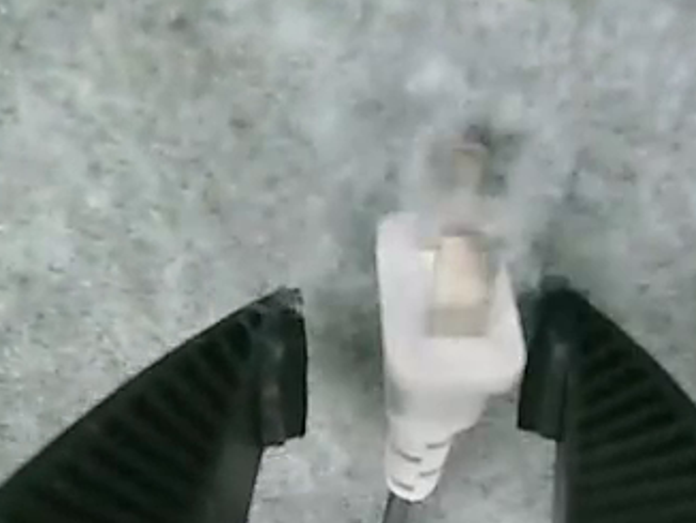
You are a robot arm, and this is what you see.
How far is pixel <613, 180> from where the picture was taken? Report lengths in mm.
108 mm
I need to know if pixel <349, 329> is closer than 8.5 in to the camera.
yes
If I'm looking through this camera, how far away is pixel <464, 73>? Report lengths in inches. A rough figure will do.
4 in
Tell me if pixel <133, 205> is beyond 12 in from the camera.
no
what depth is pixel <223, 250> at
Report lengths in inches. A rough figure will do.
5 in
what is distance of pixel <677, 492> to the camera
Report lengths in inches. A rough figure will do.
4 in
